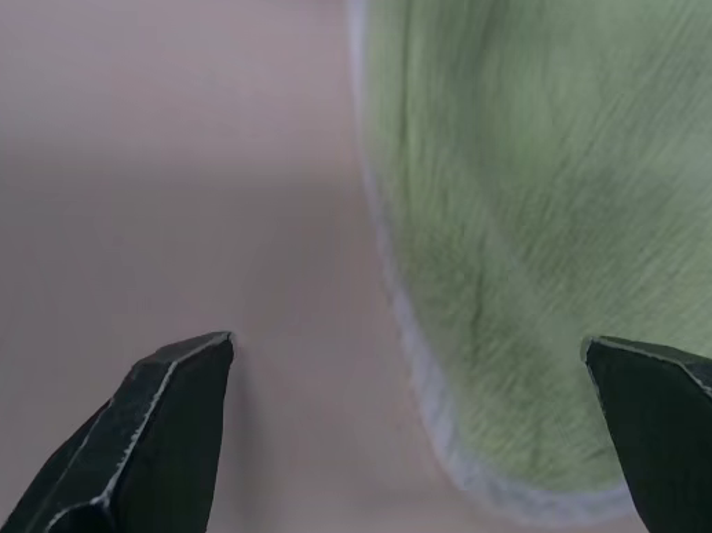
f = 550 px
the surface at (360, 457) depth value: 10.3 cm
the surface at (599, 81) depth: 11.6 cm
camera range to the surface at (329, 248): 10.9 cm
